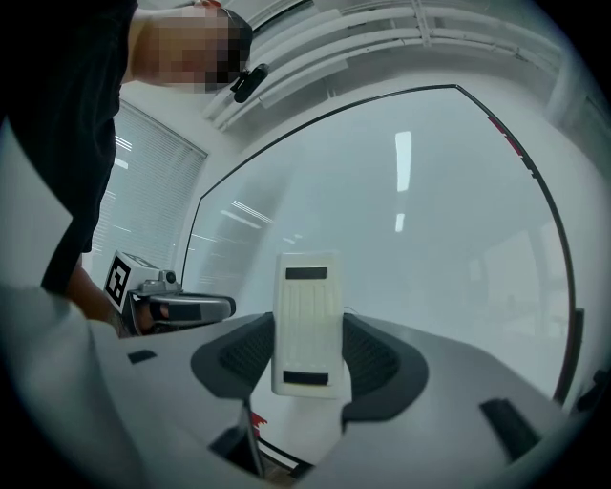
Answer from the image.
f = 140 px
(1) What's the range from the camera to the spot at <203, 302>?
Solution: Around 5.4 inches.
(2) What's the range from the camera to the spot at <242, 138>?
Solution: Around 55.7 inches.
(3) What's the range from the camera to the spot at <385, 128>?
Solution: Around 9.6 inches.
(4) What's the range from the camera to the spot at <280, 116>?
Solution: Around 48.7 inches.
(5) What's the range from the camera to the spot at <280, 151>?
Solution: Around 16.0 inches.
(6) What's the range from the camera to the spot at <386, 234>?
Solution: Around 7.8 inches.
